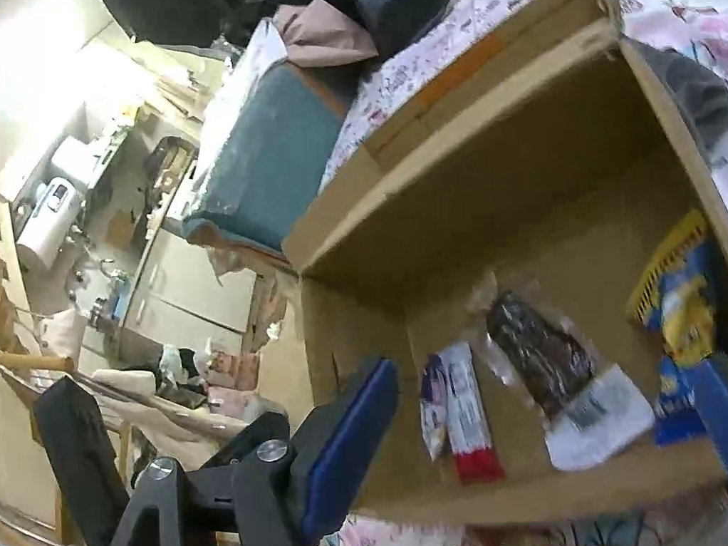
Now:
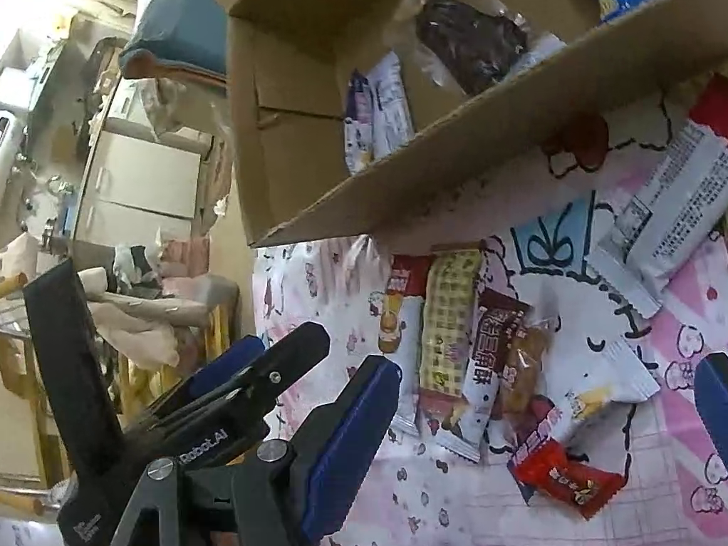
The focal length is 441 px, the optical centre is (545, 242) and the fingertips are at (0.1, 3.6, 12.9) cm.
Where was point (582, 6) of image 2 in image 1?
[646, 339]
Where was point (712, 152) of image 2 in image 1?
out of view
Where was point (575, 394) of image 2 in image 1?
out of view
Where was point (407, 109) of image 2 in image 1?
[480, 401]
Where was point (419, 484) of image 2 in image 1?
out of view
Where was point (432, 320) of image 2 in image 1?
out of view
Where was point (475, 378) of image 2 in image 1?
out of view
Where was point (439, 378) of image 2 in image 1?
out of view
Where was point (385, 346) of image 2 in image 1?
out of view
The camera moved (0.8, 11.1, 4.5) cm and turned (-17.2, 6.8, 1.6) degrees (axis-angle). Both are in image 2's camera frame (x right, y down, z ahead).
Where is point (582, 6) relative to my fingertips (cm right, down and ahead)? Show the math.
Same point in image 1: (646, 339)
Lens distortion: too large to triangulate
Depth by eye ≈ 22.0 cm
Right of the camera ≈ 2.0 cm
Down from the camera ≈ -13.2 cm
Offset = (right, down, depth) − fingertips = (2.0, -13.2, 22.0) − (0.1, 3.6, 12.9) = (1.9, -16.8, 9.1) cm
Between the fingers? no
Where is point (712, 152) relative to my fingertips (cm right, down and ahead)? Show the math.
Same point in image 1: out of view, so can't triangulate
Depth by eye ≈ 15.9 cm
Right of the camera ≈ 6.5 cm
Down from the camera ≈ -3.5 cm
Offset = (right, down, depth) − fingertips = (6.5, -3.5, 15.9) − (0.1, 3.6, 12.9) = (6.4, -7.1, 3.0) cm
Between the fingers? no
